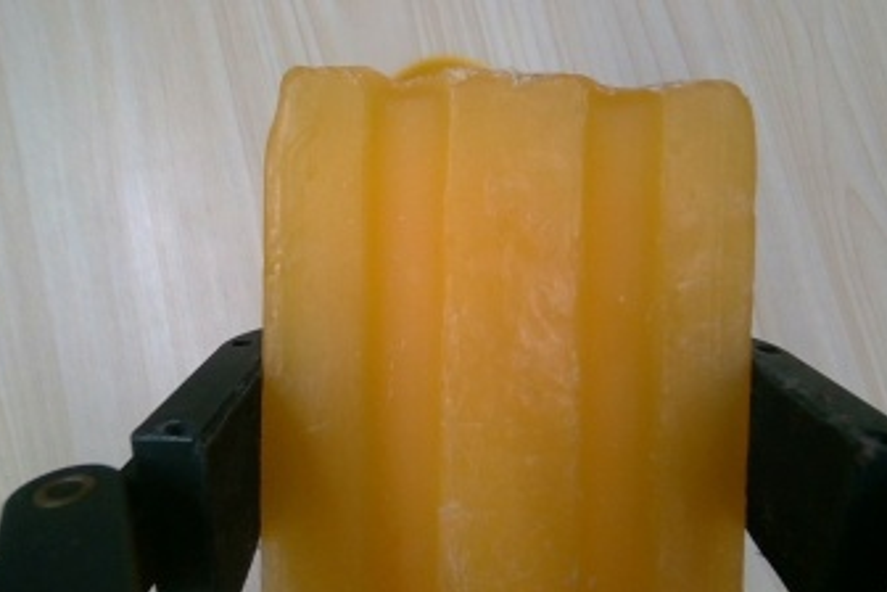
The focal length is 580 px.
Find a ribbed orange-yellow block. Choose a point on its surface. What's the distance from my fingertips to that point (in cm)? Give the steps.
Where the fingertips would meet: at (482, 350), depth ≈ 11.2 cm
Ribbed orange-yellow block: at (505, 329), depth ≈ 7.6 cm
Forward = object depth - fingertip depth = 7.6 - 11.2 = -3.6 cm
Right of the fingertips ≈ 0.0 cm
Down from the fingertips ≈ -0.5 cm
Distance = sqrt(forward^2 + right^2 + down^2) = sqrt((-3.6)^2 + 0.0^2 + (-0.5)^2) = 3.6 cm
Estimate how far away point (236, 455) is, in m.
0.073
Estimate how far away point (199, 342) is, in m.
0.214
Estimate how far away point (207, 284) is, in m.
0.217
